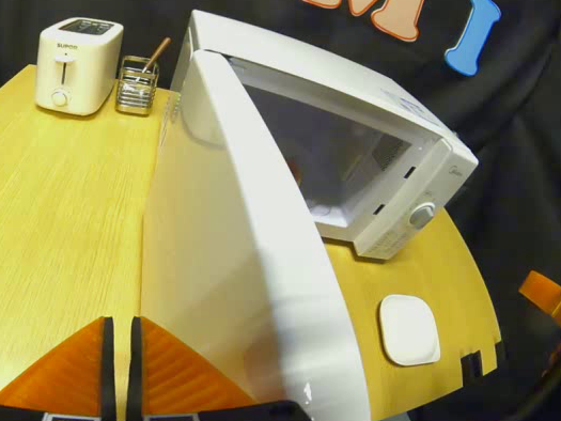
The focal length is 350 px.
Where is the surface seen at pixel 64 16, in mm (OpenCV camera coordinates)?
(-462, -537, 569)

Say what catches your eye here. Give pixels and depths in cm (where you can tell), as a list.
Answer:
- door [236,258]: 14.2 cm
- cream toaster [78,65]: 45.5 cm
- white plate [408,329]
- utensil [137,90]: 60.6 cm

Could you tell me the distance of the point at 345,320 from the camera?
11.8 centimetres

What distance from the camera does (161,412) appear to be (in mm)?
78

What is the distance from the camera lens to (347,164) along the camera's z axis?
0.587 m

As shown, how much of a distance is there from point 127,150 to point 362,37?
649mm

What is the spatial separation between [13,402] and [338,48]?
2.944 feet

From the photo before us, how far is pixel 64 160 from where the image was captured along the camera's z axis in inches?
17.31

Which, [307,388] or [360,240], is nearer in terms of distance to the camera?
[307,388]

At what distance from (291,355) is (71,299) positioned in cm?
30.2

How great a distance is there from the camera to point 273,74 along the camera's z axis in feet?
1.042

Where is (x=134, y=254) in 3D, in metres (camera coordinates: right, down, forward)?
(-0.175, 0.064, 0.387)

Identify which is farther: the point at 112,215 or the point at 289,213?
the point at 112,215

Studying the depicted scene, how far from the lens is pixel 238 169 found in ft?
0.514

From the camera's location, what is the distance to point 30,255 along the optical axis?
30.5 centimetres

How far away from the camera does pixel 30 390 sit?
0.223 feet

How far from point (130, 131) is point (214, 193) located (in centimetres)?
48.7

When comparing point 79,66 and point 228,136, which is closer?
point 228,136
